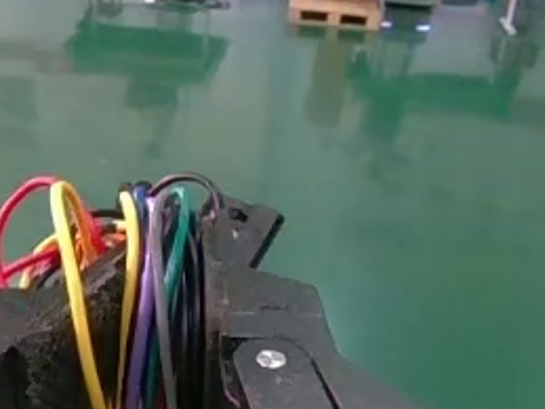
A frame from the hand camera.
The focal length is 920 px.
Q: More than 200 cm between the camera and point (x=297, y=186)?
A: Yes
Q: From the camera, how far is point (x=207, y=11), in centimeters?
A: 672 cm
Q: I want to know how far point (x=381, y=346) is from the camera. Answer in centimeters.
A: 280 cm
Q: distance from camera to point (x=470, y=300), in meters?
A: 3.12 m
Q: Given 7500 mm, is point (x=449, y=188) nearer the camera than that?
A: Yes
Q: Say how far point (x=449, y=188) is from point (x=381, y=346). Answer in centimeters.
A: 135 cm
